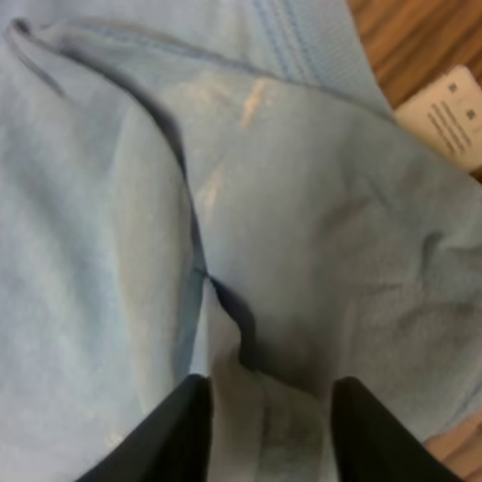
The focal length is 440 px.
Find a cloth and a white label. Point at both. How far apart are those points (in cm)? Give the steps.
Cloth: at (154, 209), depth ≈ 12.0 cm
White label: at (449, 114), depth ≈ 11.9 cm
Gap in the image plane ≈ 8.5 cm
Depth gap = 12.0 - 11.9 = 0.1 cm
Total distance = √(gap in the image plane² + depth gap²) = √(8.5² + 0.1²) = 8.5 cm
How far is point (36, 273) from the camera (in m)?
0.132
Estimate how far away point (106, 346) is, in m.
0.136
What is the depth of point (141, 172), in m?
0.120
